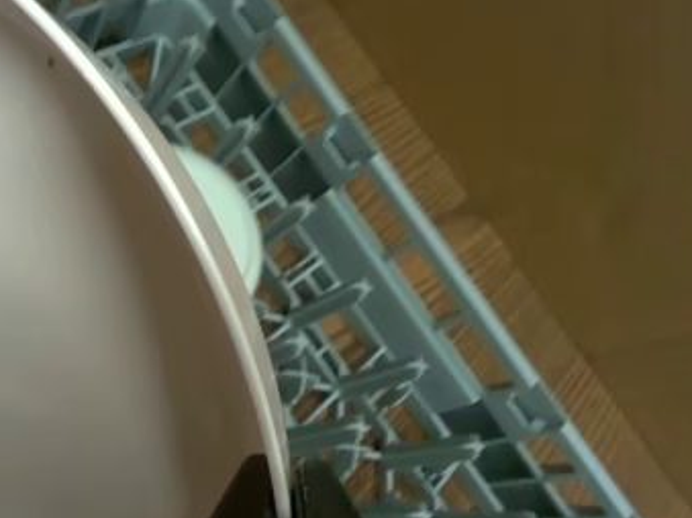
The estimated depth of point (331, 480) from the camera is 8.5 centimetres.
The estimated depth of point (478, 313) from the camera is 38.3 centimetres.
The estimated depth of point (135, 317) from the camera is 11.1 centimetres.
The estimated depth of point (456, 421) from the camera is 43.4 centimetres.
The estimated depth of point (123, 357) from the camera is 11.4 centimetres.
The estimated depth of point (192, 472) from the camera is 11.3 centimetres.
